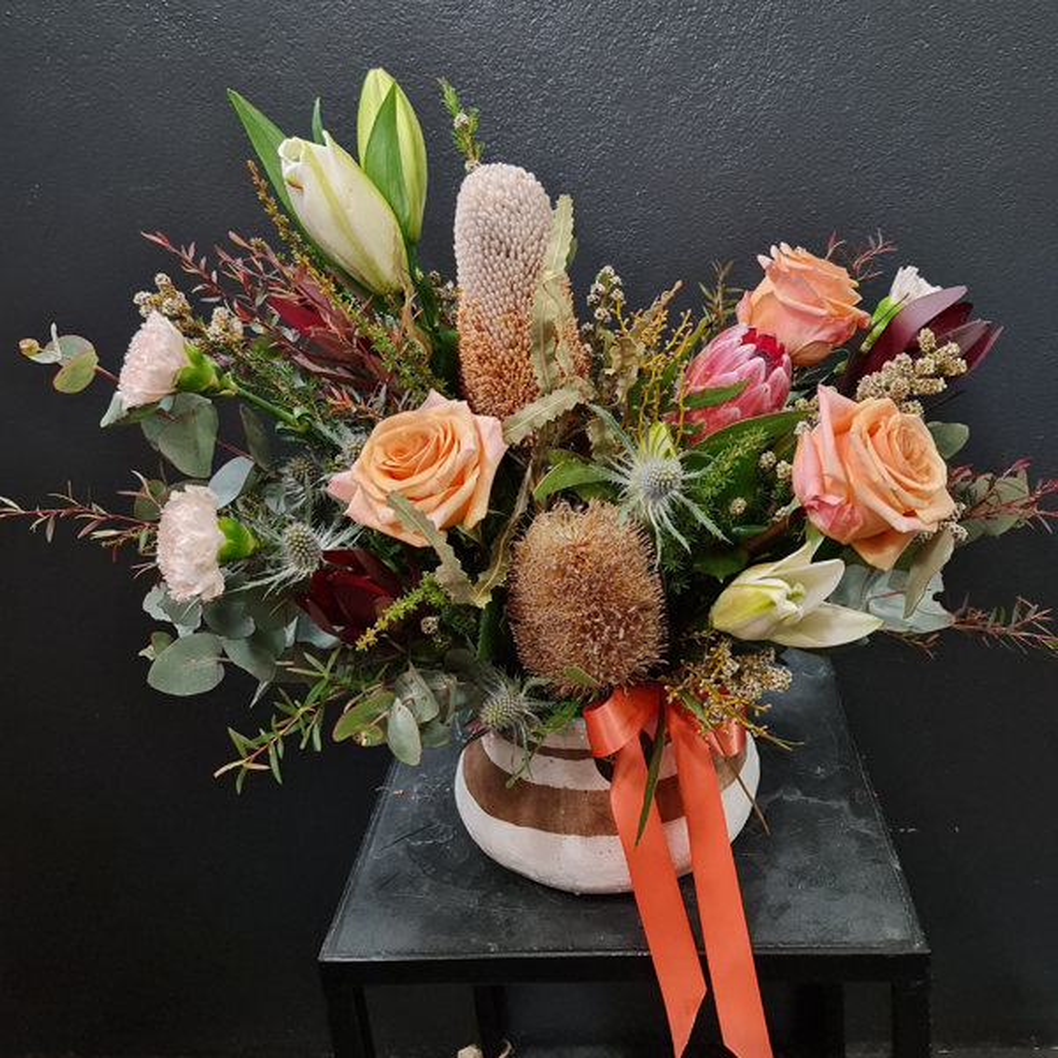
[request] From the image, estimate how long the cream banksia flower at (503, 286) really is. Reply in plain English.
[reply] The physical length of the cream banksia flower at (503, 286) comes to roughly 13.4 centimetres.
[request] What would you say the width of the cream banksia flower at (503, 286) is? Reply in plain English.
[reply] From the image, the width of the cream banksia flower at (503, 286) is estimated at 5.8 centimetres.
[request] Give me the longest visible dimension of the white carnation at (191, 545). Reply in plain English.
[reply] The real-world length of the white carnation at (191, 545) comes to approximately 5.6 centimetres.
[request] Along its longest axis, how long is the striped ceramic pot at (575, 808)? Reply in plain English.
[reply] In the real world, the longest dimension of the striped ceramic pot at (575, 808) is about 17.2 centimetres.
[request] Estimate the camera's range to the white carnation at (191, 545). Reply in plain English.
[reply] The picture puts the white carnation at (191, 545) at a depth of 58.5 centimetres.
